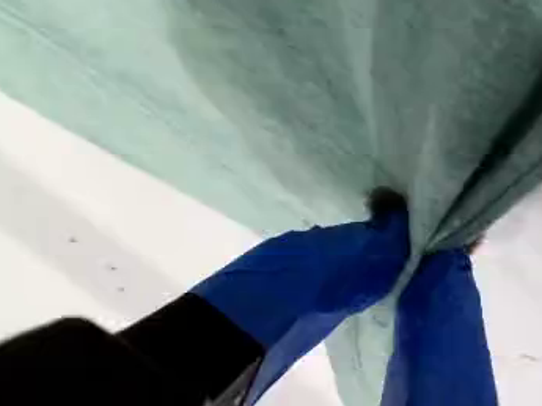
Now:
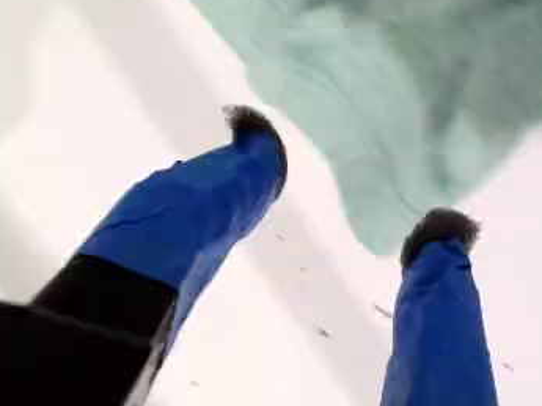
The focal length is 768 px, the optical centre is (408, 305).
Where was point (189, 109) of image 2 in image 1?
out of view
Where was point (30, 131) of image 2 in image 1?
out of view
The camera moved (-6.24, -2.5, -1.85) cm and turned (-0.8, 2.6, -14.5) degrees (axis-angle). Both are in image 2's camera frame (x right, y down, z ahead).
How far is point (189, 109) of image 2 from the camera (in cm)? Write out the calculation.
Match in image 1: out of view, so can't triangulate
Depth by eye ≈ 25.6 cm
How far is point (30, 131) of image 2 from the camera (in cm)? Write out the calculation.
Match in image 1: out of view, so can't triangulate
Depth by eye ≈ 29.5 cm
